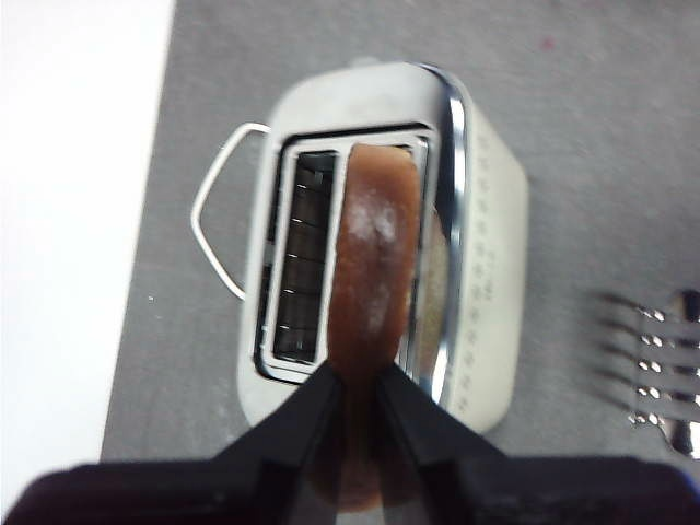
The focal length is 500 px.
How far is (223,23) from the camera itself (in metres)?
0.679

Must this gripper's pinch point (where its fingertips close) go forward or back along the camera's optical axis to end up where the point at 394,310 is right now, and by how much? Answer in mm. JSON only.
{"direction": "back", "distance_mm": 17}

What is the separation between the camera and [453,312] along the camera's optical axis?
0.921 feet

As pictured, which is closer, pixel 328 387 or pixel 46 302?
pixel 328 387

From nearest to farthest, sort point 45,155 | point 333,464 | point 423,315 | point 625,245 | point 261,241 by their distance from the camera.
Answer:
point 333,464 < point 423,315 < point 261,241 < point 625,245 < point 45,155

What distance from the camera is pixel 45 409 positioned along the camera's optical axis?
62.4cm

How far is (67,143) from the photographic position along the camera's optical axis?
0.610 m

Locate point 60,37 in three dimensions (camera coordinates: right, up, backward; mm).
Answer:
(-352, 267, -588)

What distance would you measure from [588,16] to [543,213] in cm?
17.7

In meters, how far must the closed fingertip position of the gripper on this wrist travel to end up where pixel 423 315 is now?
0.164

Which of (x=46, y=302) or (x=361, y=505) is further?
(x=46, y=302)

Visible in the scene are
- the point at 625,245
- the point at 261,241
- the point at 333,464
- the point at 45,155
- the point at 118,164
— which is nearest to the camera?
the point at 333,464

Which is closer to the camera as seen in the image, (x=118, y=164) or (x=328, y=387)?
(x=328, y=387)

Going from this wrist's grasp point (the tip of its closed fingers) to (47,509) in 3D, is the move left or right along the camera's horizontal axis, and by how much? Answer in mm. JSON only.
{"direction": "left", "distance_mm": 34}

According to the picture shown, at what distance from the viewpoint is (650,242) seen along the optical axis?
393 millimetres

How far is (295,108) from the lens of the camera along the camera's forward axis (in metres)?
0.348

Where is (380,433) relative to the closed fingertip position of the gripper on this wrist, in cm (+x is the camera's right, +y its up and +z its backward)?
(0.3, -0.5, 2.1)

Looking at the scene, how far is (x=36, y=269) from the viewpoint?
23.48 inches

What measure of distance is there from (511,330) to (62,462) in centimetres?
60.1

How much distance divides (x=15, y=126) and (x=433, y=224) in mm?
525

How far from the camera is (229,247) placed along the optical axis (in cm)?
62.6

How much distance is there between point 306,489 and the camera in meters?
0.076

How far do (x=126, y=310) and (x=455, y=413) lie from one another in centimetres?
56.8

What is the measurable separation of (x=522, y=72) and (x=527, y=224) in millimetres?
144

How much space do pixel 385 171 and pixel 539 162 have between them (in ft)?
1.242

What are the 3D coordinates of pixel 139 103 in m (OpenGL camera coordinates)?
(-0.298, 0.218, -0.681)

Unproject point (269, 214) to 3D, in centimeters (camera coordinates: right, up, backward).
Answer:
(-6.2, 3.4, -34.9)
